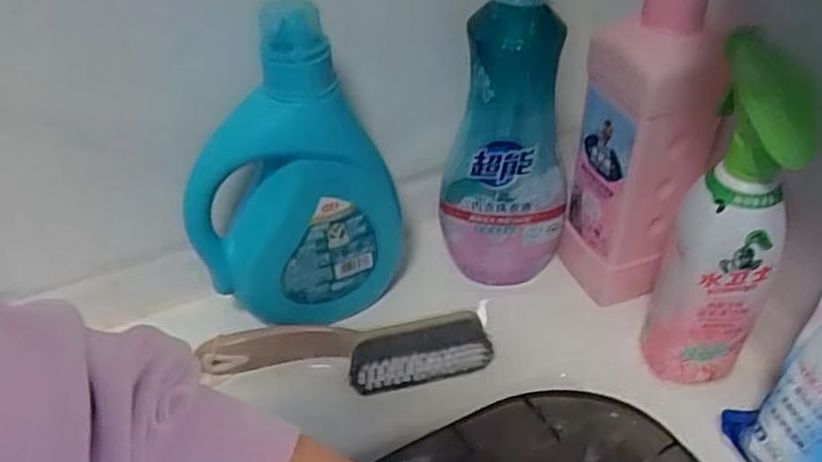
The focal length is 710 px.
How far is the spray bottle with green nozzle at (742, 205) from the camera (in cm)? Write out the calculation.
Endpoints: (780, 48), (681, 385)
Actual size ≈ 23.5 cm
Apparent size = √((780 - 681)² + (385 - 48)²) = 351 px
Distance from the camera = focal length × actual size / apparent size = 710 × 23.5 / 351 = 47.5 cm
